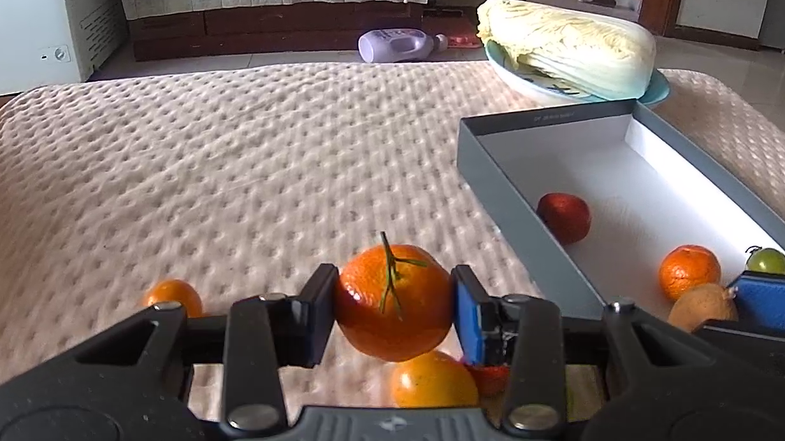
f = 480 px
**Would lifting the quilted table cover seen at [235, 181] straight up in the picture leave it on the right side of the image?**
no

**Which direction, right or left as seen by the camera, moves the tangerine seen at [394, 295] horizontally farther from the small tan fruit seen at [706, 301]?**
left

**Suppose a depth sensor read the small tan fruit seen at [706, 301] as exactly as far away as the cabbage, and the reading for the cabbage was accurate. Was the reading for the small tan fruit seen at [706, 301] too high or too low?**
too high

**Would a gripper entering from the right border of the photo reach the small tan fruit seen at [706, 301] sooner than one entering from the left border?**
yes

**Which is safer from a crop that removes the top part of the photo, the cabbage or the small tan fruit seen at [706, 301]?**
the small tan fruit

